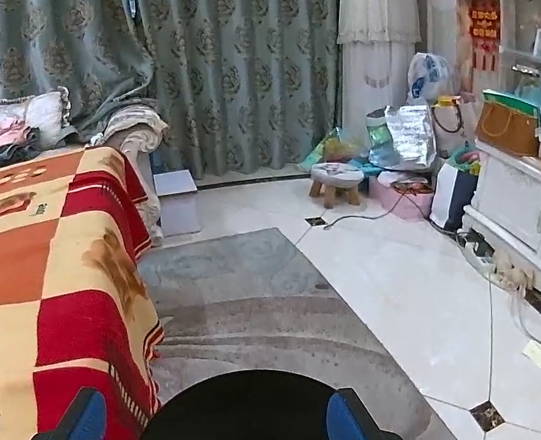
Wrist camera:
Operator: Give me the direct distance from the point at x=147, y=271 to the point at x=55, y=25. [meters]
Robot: About 1.34 m
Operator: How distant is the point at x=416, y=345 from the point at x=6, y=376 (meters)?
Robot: About 1.03 m
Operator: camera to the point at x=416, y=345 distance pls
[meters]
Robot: About 1.03 m
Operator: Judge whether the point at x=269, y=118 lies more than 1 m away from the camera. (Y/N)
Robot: Y
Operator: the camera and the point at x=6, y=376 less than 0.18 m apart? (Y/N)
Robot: N
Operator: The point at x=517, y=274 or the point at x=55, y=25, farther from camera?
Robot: The point at x=55, y=25
